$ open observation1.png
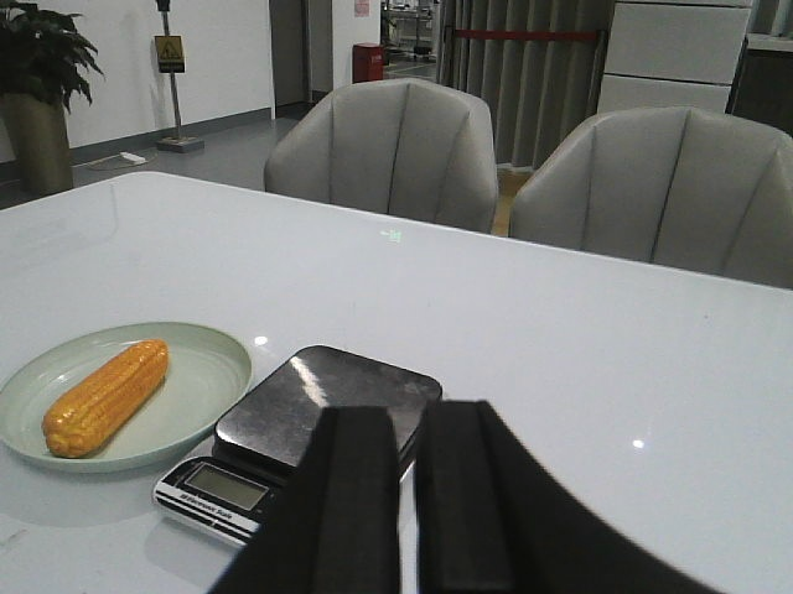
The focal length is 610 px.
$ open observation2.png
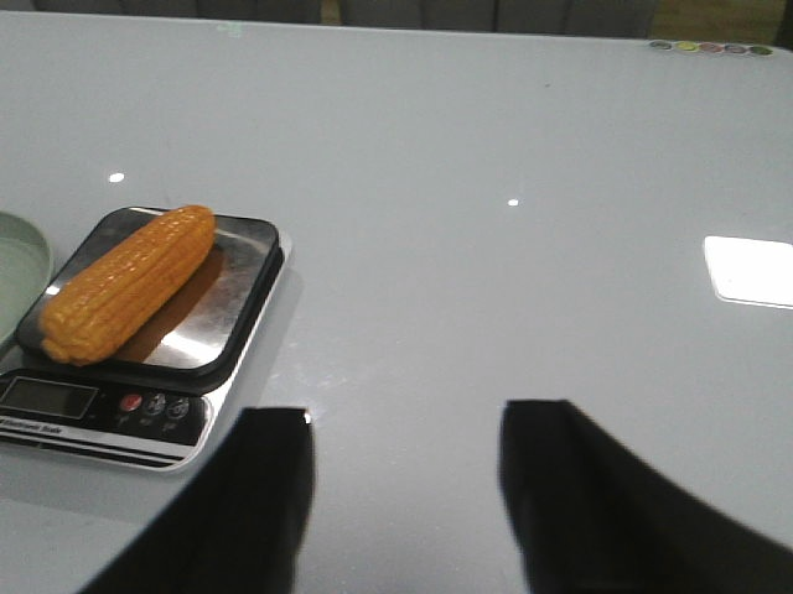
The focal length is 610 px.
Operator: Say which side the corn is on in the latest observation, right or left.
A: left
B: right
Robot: A
